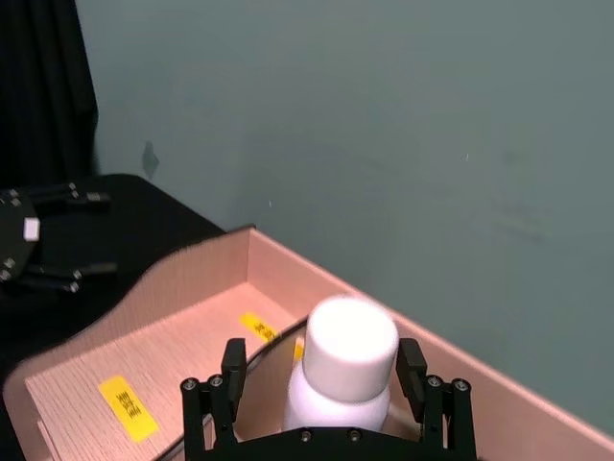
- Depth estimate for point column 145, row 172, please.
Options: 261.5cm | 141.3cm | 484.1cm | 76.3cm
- 76.3cm
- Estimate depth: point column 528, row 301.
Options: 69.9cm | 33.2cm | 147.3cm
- 33.2cm
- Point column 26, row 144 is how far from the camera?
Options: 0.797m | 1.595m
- 0.797m
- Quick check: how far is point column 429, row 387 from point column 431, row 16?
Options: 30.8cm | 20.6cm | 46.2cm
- 30.8cm
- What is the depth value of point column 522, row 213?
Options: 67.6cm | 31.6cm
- 31.6cm
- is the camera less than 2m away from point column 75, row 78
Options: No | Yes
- Yes
